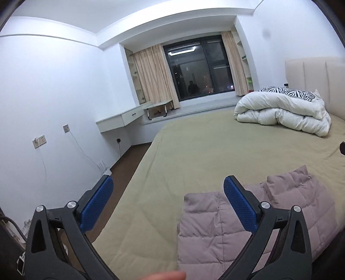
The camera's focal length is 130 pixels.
> Could you check which is nearer to the camera, the surface at x=100, y=112 or the surface at x=130, y=142?
The surface at x=100, y=112.
> Give the depth of the surface at x=229, y=222 relative to the camera.
About 26cm.
> Quick one: depth of the surface at x=86, y=123?
About 166cm.
> Is the surface at x=63, y=84 nearer the camera than the surface at x=148, y=131 is? Answer yes or no.
Yes.
> What is the direct line distance between the surface at x=63, y=84 and the surface at x=86, y=123?
About 69cm.
> Estimate how far from the lens the surface at x=102, y=69 is.
About 201cm.
> what is distance between the surface at x=229, y=222 and the surface at x=148, y=131
About 236cm.
